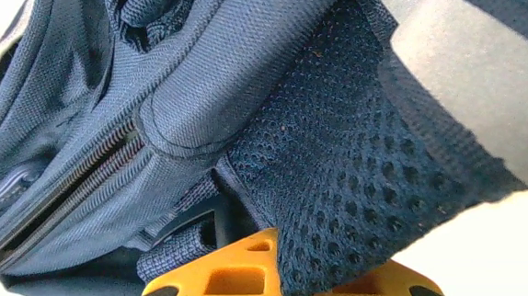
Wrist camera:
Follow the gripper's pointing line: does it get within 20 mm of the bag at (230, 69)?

no

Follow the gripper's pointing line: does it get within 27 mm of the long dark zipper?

no

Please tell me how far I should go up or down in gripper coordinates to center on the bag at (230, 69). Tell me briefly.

Shift 44 mm up.

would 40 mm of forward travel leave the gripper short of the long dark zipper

no

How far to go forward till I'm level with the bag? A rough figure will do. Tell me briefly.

Something like 11 mm.

